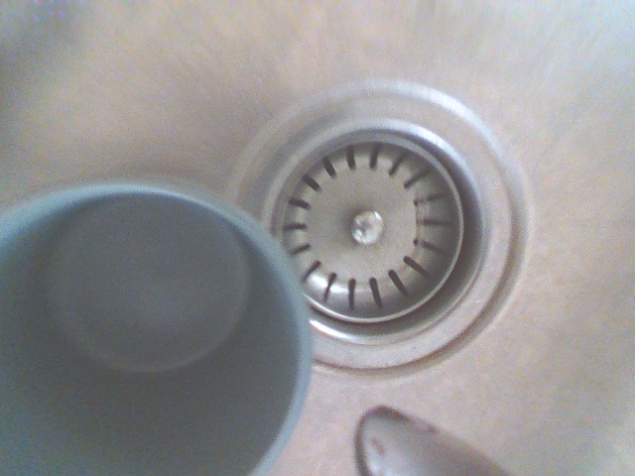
1. Range to the surface at x=477, y=283? I need it in inches. Round it.
10 in
2. So how far away from us is the grey-blue cup seen at x=139, y=328 in this picture? I need it in inches. Round it.
9 in
3. For this image, determine the depth of the surface at x=295, y=131. I need it in inches. Round it.
9 in
4. How far back from the lens is the drain strainer seen at x=368, y=230? I need it in inches. Round it.
10 in
5. the depth at the surface at x=68, y=307? I need it in inches. Round it.
9 in
